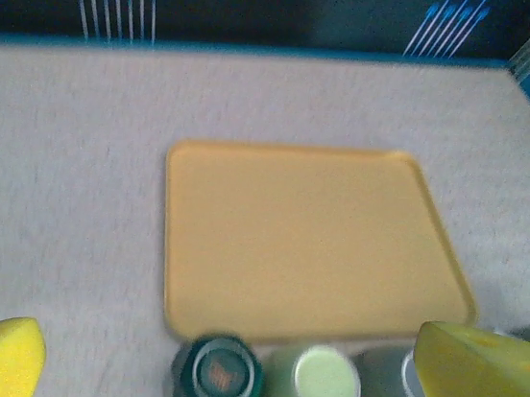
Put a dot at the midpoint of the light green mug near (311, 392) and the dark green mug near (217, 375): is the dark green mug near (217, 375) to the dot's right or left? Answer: Left.
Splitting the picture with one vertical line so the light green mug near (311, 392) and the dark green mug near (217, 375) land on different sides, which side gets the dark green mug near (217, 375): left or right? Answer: Left.
